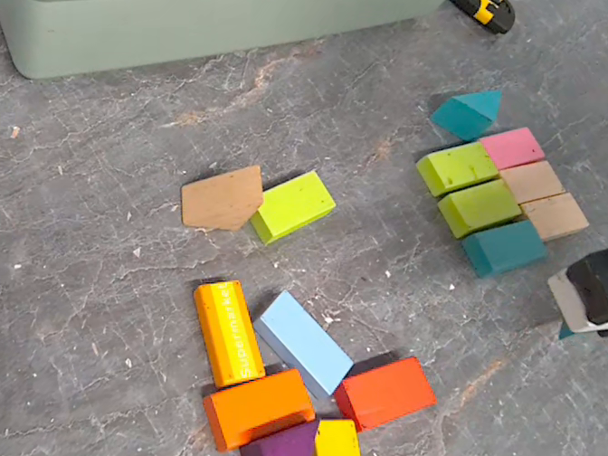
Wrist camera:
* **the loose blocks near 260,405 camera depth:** 362 millimeters.
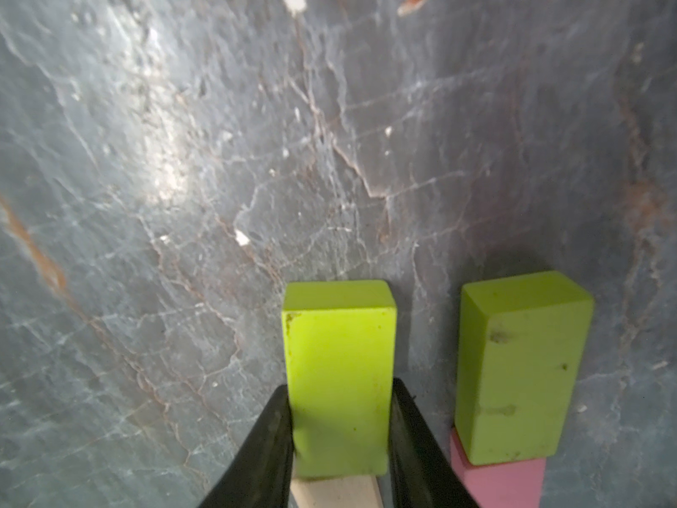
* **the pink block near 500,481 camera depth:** 105 millimeters.
